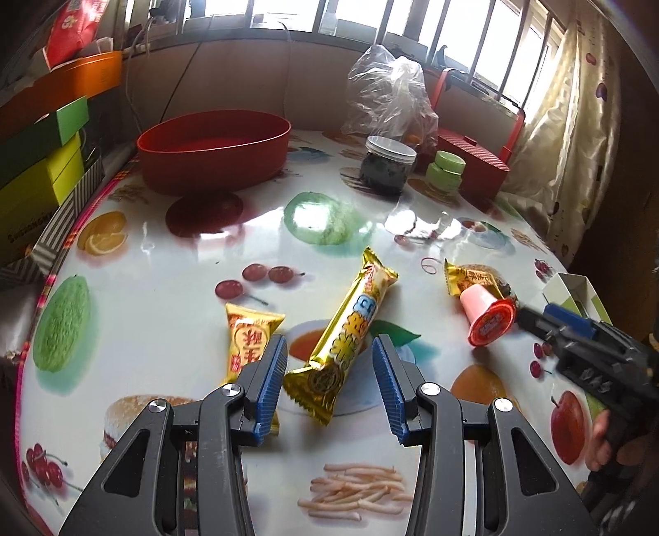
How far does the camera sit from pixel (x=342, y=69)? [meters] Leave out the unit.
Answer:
0.387
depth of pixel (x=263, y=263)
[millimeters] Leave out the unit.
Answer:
198
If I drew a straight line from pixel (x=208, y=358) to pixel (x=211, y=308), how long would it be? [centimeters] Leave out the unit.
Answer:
3.8
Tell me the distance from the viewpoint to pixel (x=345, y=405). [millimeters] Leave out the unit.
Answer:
137
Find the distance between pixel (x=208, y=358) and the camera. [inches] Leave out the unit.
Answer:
5.5
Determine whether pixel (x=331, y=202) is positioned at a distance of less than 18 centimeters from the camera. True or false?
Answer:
False.
